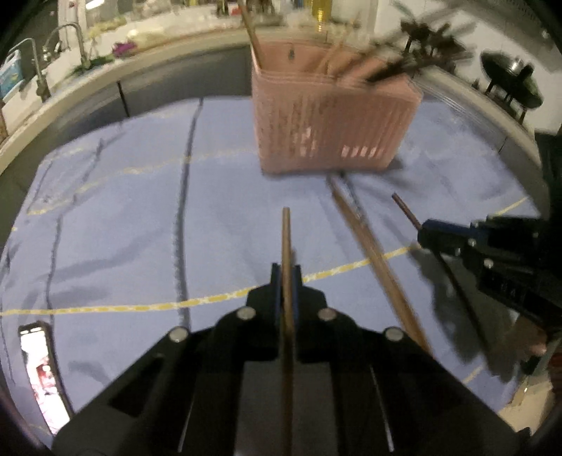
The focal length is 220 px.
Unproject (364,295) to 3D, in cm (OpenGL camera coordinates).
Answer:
(6.1, -5.7, -15.3)

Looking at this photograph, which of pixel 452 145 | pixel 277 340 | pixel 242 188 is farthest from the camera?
pixel 452 145

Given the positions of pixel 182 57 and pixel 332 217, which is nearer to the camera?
pixel 332 217

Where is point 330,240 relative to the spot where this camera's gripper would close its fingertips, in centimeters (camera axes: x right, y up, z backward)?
(3.9, 1.9, -4.7)

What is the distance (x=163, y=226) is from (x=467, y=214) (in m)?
0.350

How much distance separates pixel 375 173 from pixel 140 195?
10.11 inches

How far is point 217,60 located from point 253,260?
577mm

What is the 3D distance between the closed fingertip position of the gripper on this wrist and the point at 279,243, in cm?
4.5

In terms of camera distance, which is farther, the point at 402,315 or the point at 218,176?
the point at 218,176

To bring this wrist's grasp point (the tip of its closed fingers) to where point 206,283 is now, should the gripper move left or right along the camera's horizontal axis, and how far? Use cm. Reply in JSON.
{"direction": "left", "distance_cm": 5.6}

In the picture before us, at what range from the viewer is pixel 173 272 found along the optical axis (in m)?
0.147

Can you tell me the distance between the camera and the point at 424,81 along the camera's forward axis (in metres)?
0.477

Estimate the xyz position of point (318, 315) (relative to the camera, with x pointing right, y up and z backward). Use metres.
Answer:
(0.013, -0.037, -0.079)

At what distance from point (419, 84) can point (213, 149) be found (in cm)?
69.0

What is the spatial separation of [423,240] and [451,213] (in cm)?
11.4

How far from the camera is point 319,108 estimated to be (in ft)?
0.518

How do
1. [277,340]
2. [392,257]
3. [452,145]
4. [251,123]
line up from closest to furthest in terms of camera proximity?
[277,340]
[392,257]
[251,123]
[452,145]

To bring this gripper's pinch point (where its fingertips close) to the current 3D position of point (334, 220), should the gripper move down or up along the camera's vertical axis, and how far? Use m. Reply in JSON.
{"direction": "up", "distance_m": 0.036}

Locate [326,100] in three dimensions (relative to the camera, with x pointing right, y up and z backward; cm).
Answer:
(3.3, 9.7, -15.2)

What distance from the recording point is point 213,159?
0.221 meters

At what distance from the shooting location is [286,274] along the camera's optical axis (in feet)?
0.380

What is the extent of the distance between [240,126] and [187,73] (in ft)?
1.176

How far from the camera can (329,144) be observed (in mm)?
192

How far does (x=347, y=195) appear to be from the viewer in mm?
208

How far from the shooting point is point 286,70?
197 mm

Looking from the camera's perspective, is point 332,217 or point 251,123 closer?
point 332,217

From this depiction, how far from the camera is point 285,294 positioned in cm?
10.6
